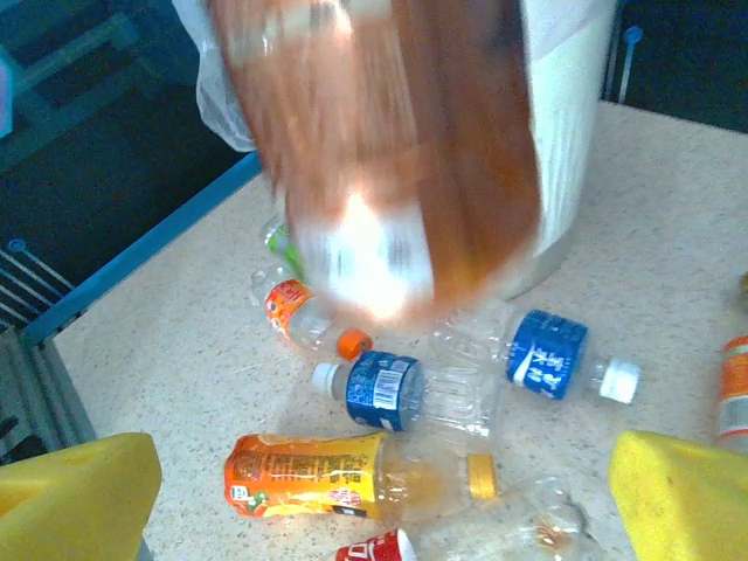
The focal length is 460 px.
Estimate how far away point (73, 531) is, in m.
0.07
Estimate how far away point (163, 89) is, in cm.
61.9
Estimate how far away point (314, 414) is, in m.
0.43
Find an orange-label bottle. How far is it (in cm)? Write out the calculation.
Location: (278, 476)
Edge pixels: (303, 512), (304, 438)
Span in pixels = √((304 - 303)² + (512 - 438)²) = 74 px
True span ≈ 5.3 cm
Distance from the camera = focal length · true span / span in pixels = 460 · 5.3 / 74 = 32.9 cm
